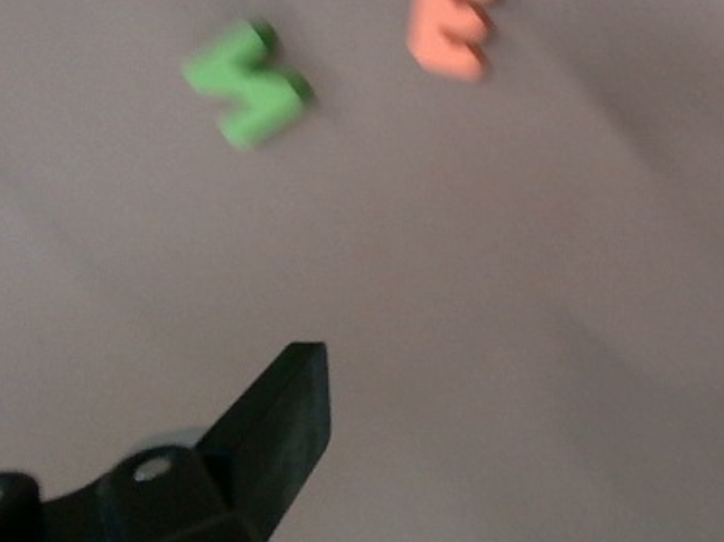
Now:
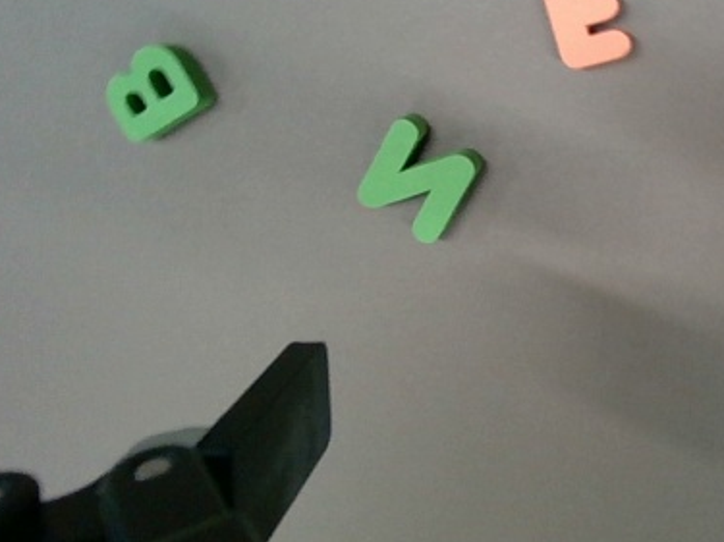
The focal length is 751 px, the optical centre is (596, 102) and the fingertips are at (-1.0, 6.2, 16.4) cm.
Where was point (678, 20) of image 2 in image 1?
[536, 67]
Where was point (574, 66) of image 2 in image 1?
[419, 61]
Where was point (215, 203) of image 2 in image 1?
[56, 10]
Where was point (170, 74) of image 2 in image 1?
out of view
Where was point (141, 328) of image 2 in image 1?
out of view
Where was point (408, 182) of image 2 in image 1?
[233, 81]
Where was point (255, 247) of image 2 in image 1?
[79, 67]
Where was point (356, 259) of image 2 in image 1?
[165, 122]
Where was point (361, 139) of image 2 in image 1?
[213, 18]
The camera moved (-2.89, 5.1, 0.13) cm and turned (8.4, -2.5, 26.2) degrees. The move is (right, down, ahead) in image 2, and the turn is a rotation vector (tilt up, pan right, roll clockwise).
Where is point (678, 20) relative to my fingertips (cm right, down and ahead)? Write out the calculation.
Match in image 1: (536, 67)
Lens distortion: small
Corrected for the turn = (536, 67) rotated by (-8.4, 2.5, -26.2) degrees = (583, 196)
Parallax in y = 196 − 20 = 176 px
Pixels from centre = 196 − 102 = 94 px
Depth = (focal length × move down − pixels from centre × move ahead) ÷ parallax = (751 × 5.1 − 94 × 0.13) ÷ 176 = (3830.1 − 12.22) ÷ 176 = 3817.88 ÷ 176 = 21.7 cm
Right of the camera = (x − centre x) × depth ÷ focal length = (678 − 596) × 21.7 ÷ 751 = 2.4 cm
Down from the camera = (y − centre y) × depth ÷ focal length = (20 − 102) × 21.7 ÷ 751 = -2.4 cm
Offset = (right, down, depth) − fingertips = (2.4, -2.4, 21.7) − (-1.0, 6.2, 16.4) = (3.4, -8.6, 5.3) cm
Between the fingers? no
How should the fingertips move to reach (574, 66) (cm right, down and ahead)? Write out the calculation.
Match in image 1: (419, 61)
Lens distortion: small
Corrected for the turn = (419, 61) rotated by (-8.4, 2.5, -26.2) degrees = (475, 243)
Parallax in y = 243 − 66 = 177 px
Pixels from centre = 243 − 102 = 141 px
Depth = (focal length × move down − pixels from centre × move ahead) ÷ parallax = (751 × 5.1 − 141 × 0.13) ÷ 177 = (3830.1 − 18.33) ÷ 177 = 3811.77 ÷ 177 = 21.5 cm
Right of the camera = (x − centre x) × depth ÷ focal length = (574 − 596) × 21.5 ÷ 751 = -0.6 cm
Down from the camera = (y − centre y) × depth ÷ focal length = (66 − 102) × 21.5 ÷ 751 = -1.0 cm
Offset = (right, down, depth) − fingertips = (-0.6, -1.0, 21.5) − (-1.0, 6.2, 16.4) = (0.4, -7.2, 5.1) cm
Between the fingers? no
